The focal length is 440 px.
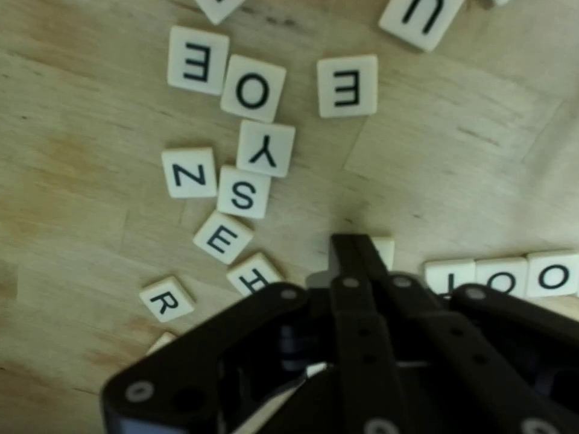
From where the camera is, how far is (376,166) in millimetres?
159

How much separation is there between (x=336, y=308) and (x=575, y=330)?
5.6 centimetres

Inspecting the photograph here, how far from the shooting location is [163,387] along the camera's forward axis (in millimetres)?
85

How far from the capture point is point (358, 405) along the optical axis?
7.4 centimetres

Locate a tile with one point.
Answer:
(383,248)

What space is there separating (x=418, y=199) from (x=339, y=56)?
0.059 metres

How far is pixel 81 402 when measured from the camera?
233 mm

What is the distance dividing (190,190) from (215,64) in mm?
46

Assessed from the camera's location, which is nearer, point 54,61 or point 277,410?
point 277,410

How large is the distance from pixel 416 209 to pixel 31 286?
170 mm

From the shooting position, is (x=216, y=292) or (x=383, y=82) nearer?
(x=383, y=82)

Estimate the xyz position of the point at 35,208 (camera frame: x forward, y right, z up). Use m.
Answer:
(0.175, -0.104, 0.004)

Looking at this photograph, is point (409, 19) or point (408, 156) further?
point (408, 156)

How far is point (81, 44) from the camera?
14.4 cm

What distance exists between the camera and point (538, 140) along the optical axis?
152mm

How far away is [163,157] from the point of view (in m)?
0.157

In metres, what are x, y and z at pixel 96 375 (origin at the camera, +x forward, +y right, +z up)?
(0.222, -0.099, -0.081)

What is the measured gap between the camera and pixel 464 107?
148 mm
